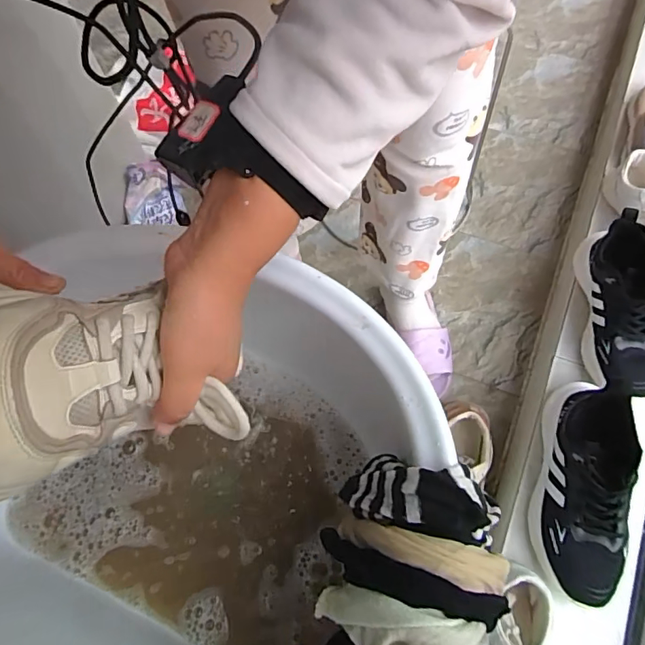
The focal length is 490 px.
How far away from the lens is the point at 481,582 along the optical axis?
323 millimetres

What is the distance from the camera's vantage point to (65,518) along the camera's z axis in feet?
1.820

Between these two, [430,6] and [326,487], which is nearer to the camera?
[430,6]

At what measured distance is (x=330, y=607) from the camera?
1.186ft

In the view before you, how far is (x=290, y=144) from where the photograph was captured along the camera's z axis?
264 mm

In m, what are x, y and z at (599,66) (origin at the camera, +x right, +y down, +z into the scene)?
(0.656, -0.606, 1.166)

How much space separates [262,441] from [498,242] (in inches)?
26.08

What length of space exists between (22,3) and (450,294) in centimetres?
80.5

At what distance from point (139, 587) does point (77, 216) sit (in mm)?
567

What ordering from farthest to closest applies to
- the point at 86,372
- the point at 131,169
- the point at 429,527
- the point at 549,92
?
the point at 549,92 → the point at 131,169 → the point at 429,527 → the point at 86,372

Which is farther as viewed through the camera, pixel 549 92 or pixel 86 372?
pixel 549 92

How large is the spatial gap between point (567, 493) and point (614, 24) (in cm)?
118.5

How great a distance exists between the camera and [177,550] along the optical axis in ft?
1.755

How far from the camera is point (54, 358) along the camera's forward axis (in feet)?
0.798

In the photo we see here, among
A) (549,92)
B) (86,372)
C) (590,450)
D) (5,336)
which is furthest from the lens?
(549,92)

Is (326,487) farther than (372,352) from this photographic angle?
Yes

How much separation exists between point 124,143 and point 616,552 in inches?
39.61

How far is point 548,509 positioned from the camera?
631 mm

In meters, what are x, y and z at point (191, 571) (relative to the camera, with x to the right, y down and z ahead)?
(-0.140, 0.265, 0.525)

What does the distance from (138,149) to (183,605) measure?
803 millimetres

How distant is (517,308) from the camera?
36.51 inches

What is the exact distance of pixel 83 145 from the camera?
80.6 cm

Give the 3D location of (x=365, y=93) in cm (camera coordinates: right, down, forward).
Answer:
(2.3, -12.2, 26.3)
